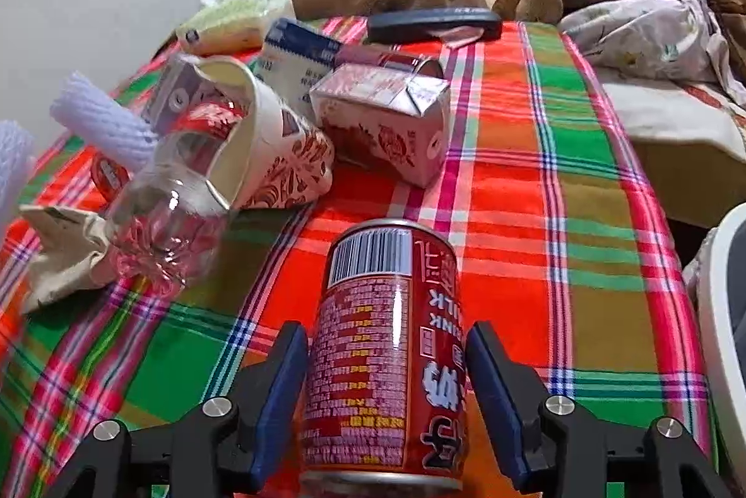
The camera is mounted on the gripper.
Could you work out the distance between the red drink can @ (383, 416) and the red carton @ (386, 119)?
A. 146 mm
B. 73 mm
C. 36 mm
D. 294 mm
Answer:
A
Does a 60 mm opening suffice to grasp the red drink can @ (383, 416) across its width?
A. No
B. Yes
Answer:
B
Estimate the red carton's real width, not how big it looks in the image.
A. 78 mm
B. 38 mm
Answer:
A
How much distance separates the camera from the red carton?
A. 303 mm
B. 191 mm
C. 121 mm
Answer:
B
